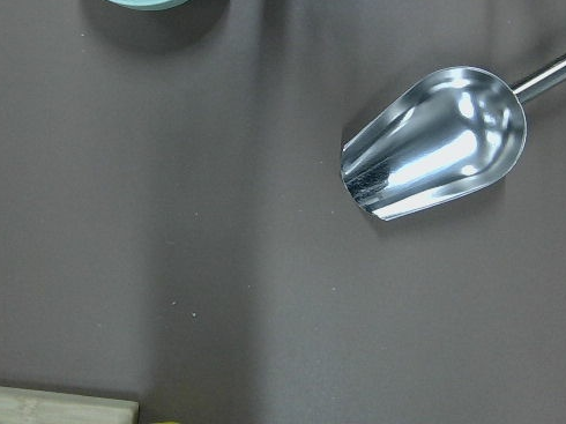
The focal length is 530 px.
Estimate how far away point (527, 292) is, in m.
0.44
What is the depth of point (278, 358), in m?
0.44
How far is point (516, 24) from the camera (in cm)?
46.4
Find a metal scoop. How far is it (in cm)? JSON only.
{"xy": [451, 138], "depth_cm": 42.9}
